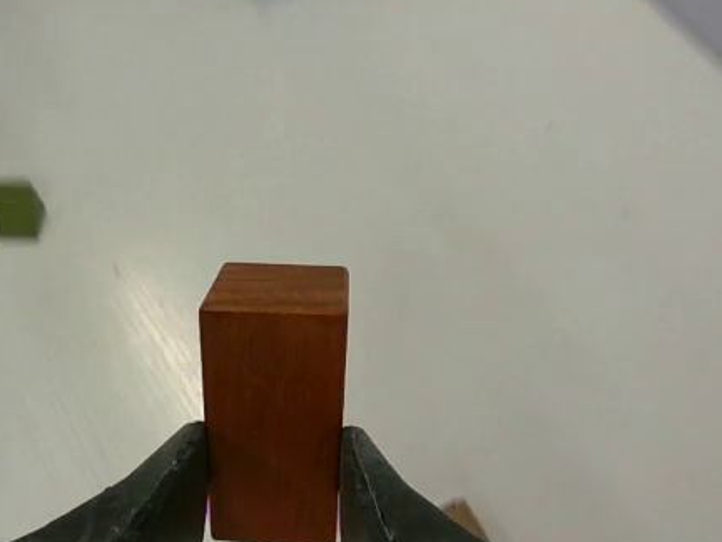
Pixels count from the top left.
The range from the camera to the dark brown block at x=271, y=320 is 133 millimetres.
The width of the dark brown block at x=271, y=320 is 29 millimetres.
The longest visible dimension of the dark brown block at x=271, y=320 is 65 millimetres.
